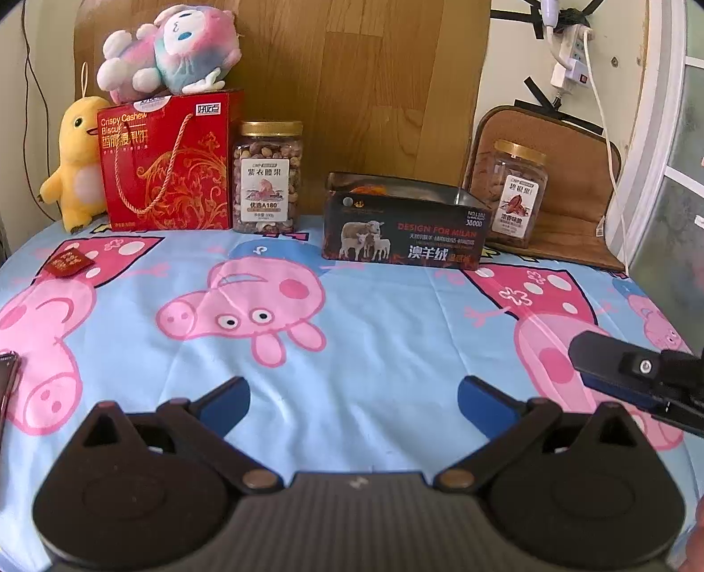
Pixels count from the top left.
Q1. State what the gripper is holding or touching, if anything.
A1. Nothing; it's empty.

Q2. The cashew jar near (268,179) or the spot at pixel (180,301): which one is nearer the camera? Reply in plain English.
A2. Going with the spot at pixel (180,301).

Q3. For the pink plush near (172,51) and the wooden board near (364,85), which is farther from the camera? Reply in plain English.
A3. That's the wooden board.

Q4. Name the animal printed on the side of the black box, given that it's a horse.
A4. It's not a horse; they're sheep.

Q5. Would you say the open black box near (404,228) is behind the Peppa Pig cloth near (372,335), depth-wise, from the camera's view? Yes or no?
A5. yes

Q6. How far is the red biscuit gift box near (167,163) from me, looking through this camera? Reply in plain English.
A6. Estimated at 36.9 cm.

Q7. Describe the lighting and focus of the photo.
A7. The scene is evenly and brightly lit, and most objects are in reasonably clear focus.

